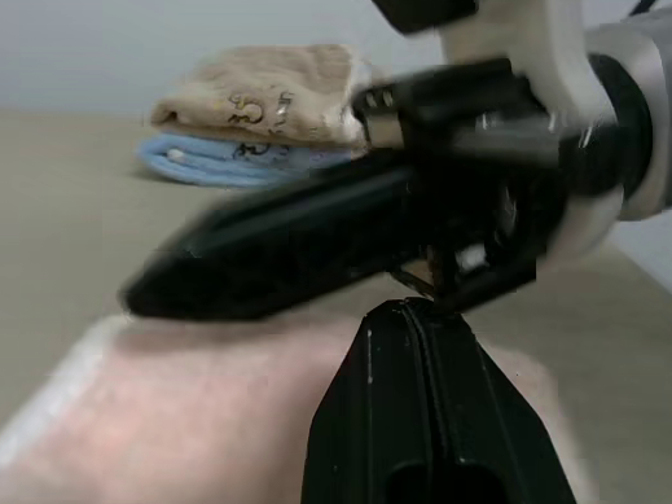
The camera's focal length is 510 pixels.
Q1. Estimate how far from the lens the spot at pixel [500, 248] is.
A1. 12.1 centimetres.

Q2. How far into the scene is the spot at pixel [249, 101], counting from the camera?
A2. 34.6 centimetres.

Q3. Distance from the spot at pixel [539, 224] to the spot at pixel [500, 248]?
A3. 1.0 centimetres.

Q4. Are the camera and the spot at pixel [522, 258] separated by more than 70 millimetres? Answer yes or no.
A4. Yes.

